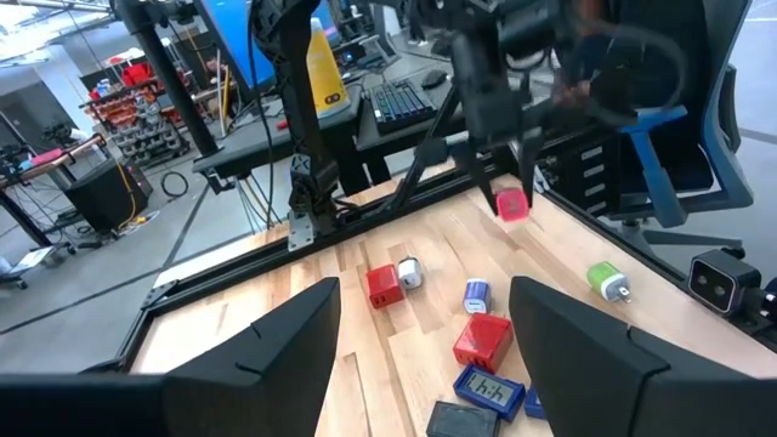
How big is the sideways gap from the hand to the red cube @ (386,295), and which way in m?
left by 0.019

Lateral offset direction of the red charger @ (481,346) relative to the TCP: left or right?
right

Along the approach axis, how far is the red charger @ (481,346) ahead of the jaws in m? Digits only.
0.245

gripper pushed 0.2 m where it points... still short of the red cube @ (386,295)?
Yes.

For the gripper to line up with the red cube @ (386,295), what vertical move in the gripper frame is needed in m?
down by 0.226

how far up or down should you move the gripper, in its own frame, to line up on the red charger @ (481,346) in m?
down by 0.206

